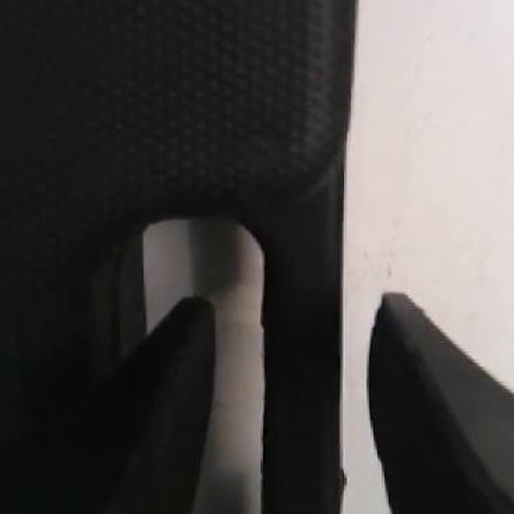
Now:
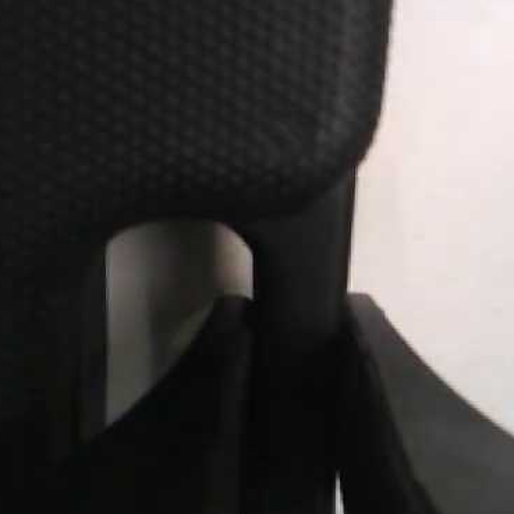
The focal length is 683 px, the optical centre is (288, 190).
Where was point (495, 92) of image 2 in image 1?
out of view
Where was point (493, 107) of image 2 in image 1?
out of view
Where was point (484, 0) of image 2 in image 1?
out of view
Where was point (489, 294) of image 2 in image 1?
out of view
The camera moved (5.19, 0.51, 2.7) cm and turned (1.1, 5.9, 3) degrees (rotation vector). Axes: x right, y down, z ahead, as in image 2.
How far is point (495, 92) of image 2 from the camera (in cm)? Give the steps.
Match in image 1: out of view, so can't triangulate
Depth by eye ≈ 13.9 cm
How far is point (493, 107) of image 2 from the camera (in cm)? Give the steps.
Match in image 1: out of view, so can't triangulate
Depth by eye ≈ 14.0 cm
